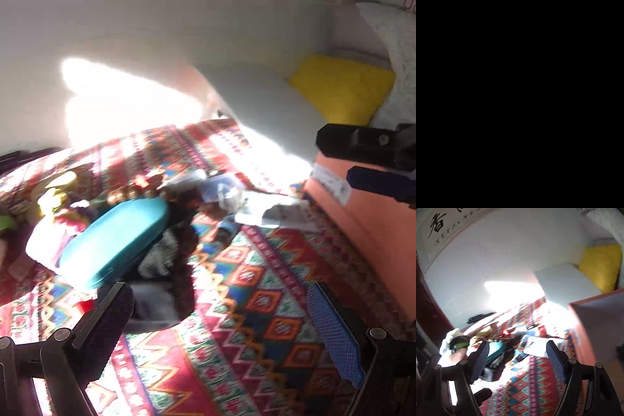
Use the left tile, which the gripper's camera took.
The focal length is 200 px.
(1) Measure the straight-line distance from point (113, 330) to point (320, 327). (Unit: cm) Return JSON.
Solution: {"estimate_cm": 10.0}
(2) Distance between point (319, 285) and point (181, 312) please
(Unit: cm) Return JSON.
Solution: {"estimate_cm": 16.4}
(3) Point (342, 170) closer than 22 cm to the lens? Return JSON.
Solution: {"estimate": false}
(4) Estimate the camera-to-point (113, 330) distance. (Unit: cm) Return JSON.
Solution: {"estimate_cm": 7.2}
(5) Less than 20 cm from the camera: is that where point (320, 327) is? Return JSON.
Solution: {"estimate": true}
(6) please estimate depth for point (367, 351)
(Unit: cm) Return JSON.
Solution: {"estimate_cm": 4.2}
